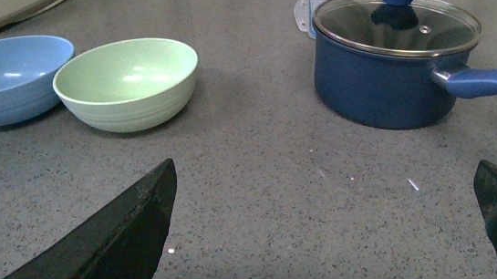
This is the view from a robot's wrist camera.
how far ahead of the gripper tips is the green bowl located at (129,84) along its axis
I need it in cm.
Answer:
roughly 28.8 cm
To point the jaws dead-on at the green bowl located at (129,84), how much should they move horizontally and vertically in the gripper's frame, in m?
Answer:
left: 0.194 m, down: 0.137 m
